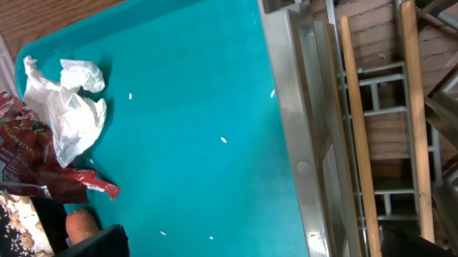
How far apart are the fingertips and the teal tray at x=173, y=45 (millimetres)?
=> around 176 mm
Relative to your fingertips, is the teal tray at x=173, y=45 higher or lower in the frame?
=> higher
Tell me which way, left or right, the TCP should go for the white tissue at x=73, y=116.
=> left
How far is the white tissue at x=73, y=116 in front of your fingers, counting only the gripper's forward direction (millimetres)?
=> around 156 mm
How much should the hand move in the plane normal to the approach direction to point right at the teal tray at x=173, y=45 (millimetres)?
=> left 67 mm / up 52 mm
